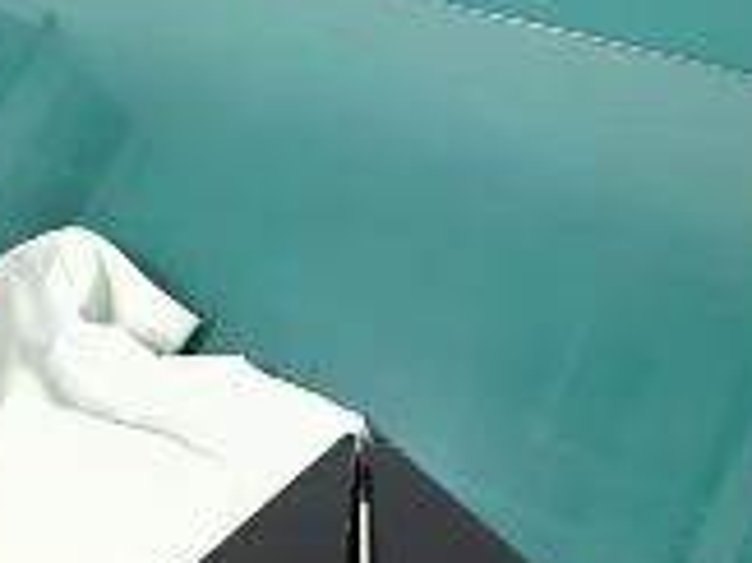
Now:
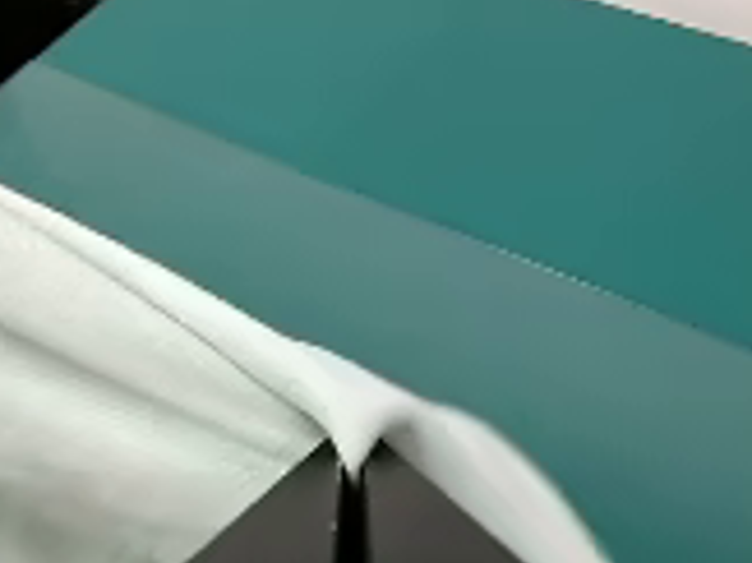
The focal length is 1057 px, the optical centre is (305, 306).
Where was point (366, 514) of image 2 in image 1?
on the gripper
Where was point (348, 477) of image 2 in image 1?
on the gripper
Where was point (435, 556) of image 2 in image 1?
on the gripper
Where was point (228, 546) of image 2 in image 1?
on the gripper
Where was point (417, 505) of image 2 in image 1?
on the gripper
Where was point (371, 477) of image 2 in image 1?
on the gripper
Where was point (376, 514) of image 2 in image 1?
on the gripper
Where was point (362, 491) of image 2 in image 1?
on the gripper
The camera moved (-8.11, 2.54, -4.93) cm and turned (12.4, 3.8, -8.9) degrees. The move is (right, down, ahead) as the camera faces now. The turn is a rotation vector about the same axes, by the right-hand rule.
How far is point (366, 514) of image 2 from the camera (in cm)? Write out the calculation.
In image 1: it moves with the camera, so can't triangulate
Depth ≈ 13.4 cm
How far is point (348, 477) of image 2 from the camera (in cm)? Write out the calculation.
In image 1: it moves with the camera, so can't triangulate
Depth ≈ 14.7 cm
